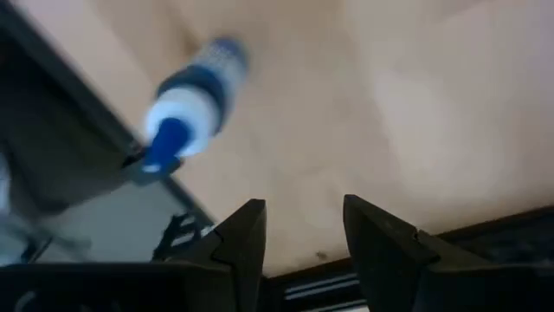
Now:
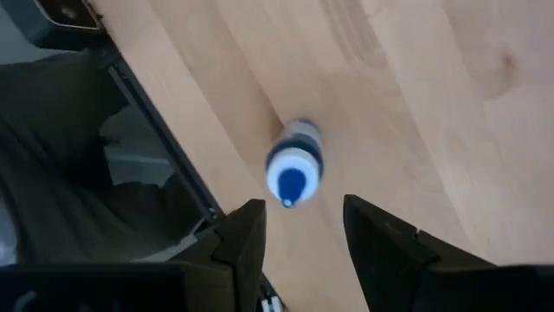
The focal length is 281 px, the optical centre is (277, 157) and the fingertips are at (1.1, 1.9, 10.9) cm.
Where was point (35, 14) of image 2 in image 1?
out of view
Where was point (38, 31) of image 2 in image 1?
out of view
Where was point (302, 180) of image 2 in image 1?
[185, 134]
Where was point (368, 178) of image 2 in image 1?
[296, 102]
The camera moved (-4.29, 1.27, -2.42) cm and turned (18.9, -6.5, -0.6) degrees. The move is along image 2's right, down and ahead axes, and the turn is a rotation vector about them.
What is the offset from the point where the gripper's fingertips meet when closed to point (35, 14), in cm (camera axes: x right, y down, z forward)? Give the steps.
In image 1: out of view, so can't triangulate
Estimated depth ≈ 17.9 cm
Right of the camera ≈ -15.6 cm
Down from the camera ≈ -9.2 cm
Offset = (right, down, depth) − fingertips = (-15.6, -9.2, 17.9) − (1.1, 1.9, 10.9) = (-16.7, -11.1, 7.0) cm
Between the fingers? no
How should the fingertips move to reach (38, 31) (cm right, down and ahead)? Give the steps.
In image 1: out of view, so can't triangulate
Estimated depth ≈ 18.2 cm
Right of the camera ≈ -15.7 cm
Down from the camera ≈ -8.2 cm
Offset = (right, down, depth) − fingertips = (-15.7, -8.2, 18.2) − (1.1, 1.9, 10.9) = (-16.8, -10.1, 7.3) cm
Between the fingers? no
